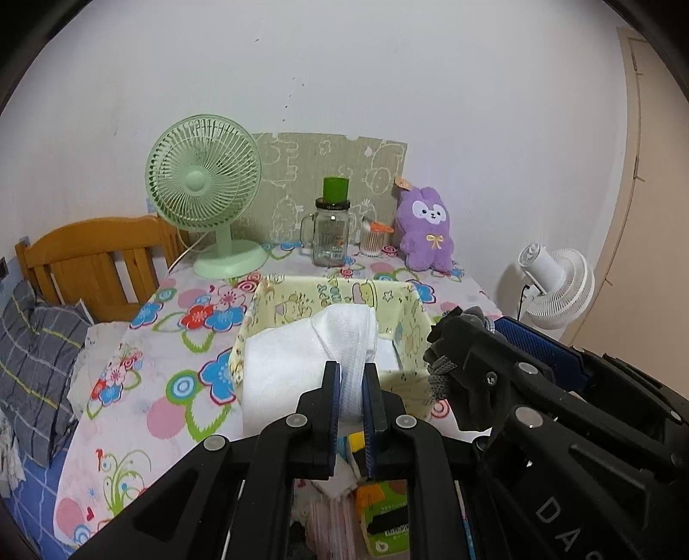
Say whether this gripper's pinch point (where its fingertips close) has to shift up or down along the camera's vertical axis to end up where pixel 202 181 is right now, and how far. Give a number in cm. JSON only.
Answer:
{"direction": "up", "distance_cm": 22.7}

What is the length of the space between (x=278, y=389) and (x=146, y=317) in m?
0.41

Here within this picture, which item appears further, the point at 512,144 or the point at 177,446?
the point at 512,144

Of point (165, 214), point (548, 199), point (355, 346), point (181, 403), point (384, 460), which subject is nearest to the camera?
point (384, 460)

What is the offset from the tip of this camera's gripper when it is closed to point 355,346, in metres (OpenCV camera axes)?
(0.005, -0.012, 0.002)

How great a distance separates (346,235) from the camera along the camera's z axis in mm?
544

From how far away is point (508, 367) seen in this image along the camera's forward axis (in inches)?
2.82

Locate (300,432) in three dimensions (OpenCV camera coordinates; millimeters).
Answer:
(-14, 39, 72)

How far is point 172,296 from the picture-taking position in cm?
43.2

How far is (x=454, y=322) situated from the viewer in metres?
0.11

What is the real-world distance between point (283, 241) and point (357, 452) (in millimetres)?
569

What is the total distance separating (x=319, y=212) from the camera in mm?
514

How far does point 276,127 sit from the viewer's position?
506mm

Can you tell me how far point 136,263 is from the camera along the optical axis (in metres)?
0.59

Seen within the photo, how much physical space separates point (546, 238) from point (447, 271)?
1.823ft

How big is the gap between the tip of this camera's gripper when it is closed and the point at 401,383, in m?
0.11

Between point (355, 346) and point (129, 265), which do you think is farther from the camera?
point (129, 265)

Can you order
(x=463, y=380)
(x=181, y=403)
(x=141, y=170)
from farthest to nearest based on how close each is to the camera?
(x=141, y=170), (x=181, y=403), (x=463, y=380)

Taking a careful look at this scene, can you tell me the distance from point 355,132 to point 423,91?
0.699 ft

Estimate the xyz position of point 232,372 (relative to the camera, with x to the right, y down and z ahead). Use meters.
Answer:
(-0.093, 0.058, 0.196)

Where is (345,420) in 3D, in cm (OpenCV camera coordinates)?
(-0.1, 5.5, 11.4)

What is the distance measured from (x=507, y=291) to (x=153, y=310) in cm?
108.6

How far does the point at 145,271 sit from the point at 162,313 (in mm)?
355

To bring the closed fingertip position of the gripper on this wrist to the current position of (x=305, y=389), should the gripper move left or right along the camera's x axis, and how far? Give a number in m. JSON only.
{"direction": "left", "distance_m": 0.020}

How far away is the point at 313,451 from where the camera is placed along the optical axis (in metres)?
0.07

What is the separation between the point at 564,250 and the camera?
0.67m

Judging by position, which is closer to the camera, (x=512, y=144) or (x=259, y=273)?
(x=259, y=273)
